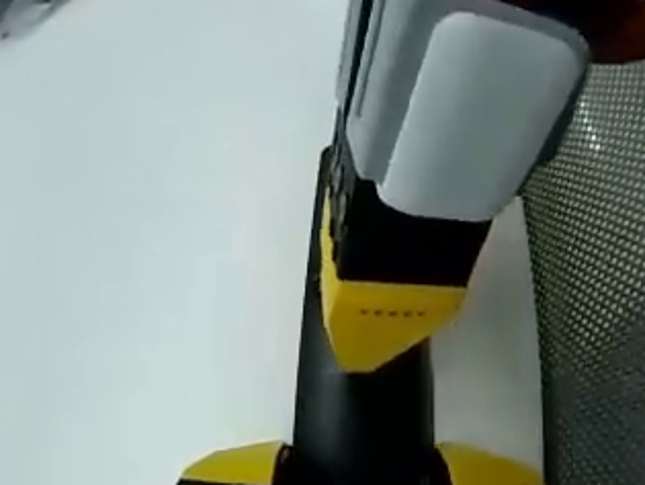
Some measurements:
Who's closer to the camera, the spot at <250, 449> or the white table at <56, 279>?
spot at <250, 449>
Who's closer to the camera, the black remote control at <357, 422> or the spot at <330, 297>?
spot at <330, 297>
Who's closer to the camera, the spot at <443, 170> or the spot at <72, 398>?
spot at <443, 170>
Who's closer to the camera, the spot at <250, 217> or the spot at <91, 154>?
spot at <250, 217>
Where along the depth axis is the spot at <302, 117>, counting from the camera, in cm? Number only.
21
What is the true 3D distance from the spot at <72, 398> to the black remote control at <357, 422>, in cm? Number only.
11
